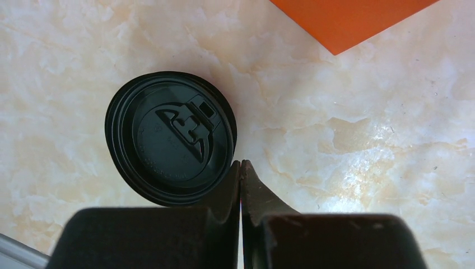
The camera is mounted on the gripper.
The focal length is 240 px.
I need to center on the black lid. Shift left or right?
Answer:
Left
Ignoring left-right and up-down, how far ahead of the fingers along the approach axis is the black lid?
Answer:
Approx. 3.8 cm
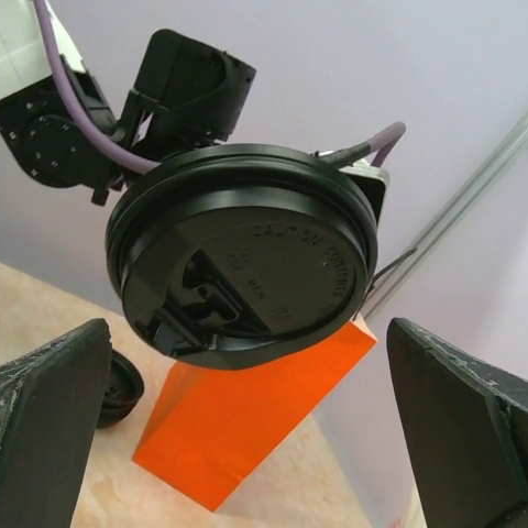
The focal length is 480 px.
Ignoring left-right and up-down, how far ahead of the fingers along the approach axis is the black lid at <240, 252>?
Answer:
Approx. 1.1 cm
